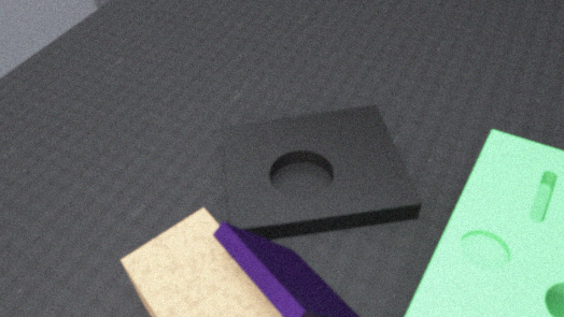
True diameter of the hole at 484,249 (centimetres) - 2.4 centimetres
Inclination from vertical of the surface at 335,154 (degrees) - 90°
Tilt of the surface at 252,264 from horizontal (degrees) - 31°
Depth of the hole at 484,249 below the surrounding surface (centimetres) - 0.4 centimetres
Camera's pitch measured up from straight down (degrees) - 43°
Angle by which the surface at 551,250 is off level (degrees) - 0°
